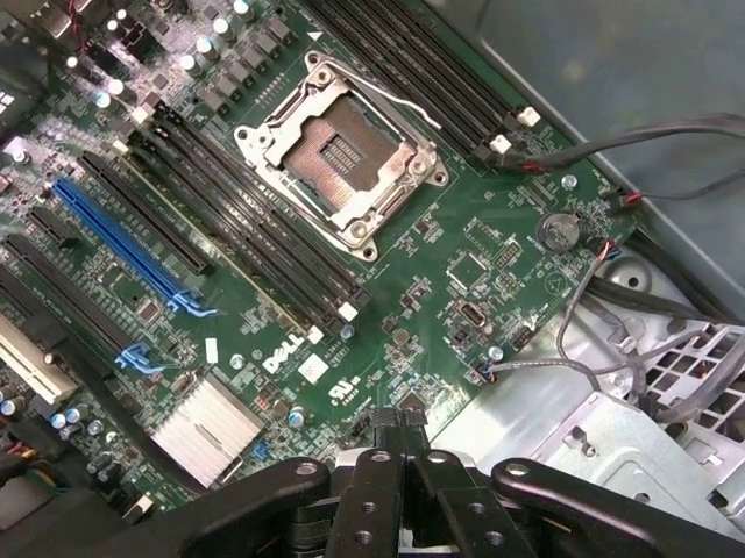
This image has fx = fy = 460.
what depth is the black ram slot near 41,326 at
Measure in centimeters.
23.0 cm.
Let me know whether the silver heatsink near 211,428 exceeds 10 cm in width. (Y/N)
N.
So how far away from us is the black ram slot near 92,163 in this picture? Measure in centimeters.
24.0 cm.
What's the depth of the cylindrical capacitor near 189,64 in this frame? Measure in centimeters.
24.1 cm.
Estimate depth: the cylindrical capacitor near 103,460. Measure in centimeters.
24.8 cm.
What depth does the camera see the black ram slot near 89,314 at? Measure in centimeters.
24.3 cm.
